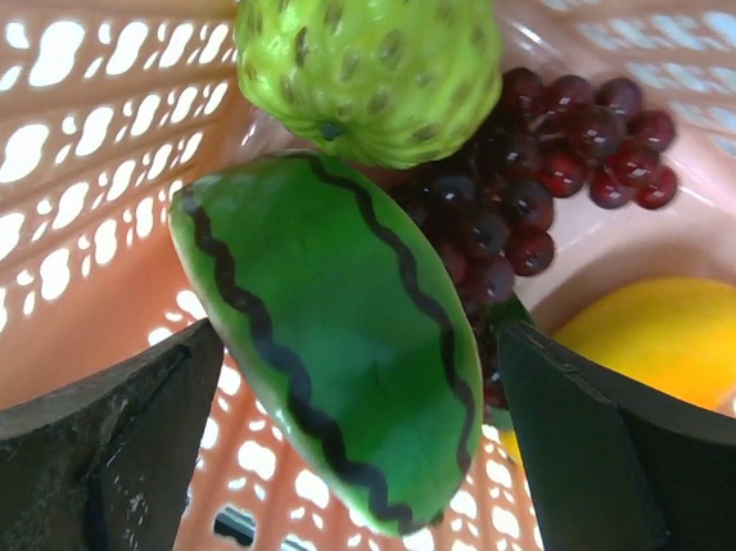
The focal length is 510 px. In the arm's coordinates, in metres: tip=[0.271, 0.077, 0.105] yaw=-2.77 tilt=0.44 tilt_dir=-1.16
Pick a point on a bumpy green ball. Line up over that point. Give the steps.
Bumpy green ball: pixel (369, 43)
Spot straight below the gripper: (361, 315)
Offset right in the picture ≈ 0.002 m
Offset up in the picture ≈ 0.074 m
Picture right, in the arm's axes = (cos(yaw), sin(yaw)) = (cos(-2.77), sin(-2.77)) = (-0.932, -0.363)
Picture up, in the arm's axes = (-sin(yaw), cos(yaw)) = (0.363, -0.932)
Move = offset right * picture right + offset up * picture up = 0.002 * (-0.932, -0.363) + 0.074 * (0.363, -0.932) = (0.025, -0.070) m
New position = tip + move = (0.271, 0.077) + (0.025, -0.070) = (0.296, 0.007) m
Distance to move = sqrt(0.025^2 + (-0.070)^2) = 0.074 m
Already lined up (within 0.02 m)? 0.074 >= 0.02, so no
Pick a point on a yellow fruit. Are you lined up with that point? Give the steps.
Yellow fruit: pixel (691, 338)
Spot straight below the gripper: (361, 315)
Offset right in the picture ≈ 0.129 m
Offset up in the picture ≈ -0.033 m
Picture right, in the arm's axes = (cos(yaw), sin(yaw)) = (cos(-2.77), sin(-2.77)) = (-0.932, -0.363)
Picture up, in the arm's axes = (-sin(yaw), cos(yaw)) = (0.363, -0.932)
Move = offset right * picture right + offset up * picture up = 0.129 * (-0.932, -0.363) + (-0.033) * (0.363, -0.932) = (-0.132, -0.016) m
New position = tip + move = (0.271, 0.077) + (-0.132, -0.016) = (0.139, 0.061) m
Distance to move = sqrt((-0.132)^2 + (-0.016)^2) = 0.133 m
Lined up (within 0.02 m)? 0.133 >= 0.02, so no
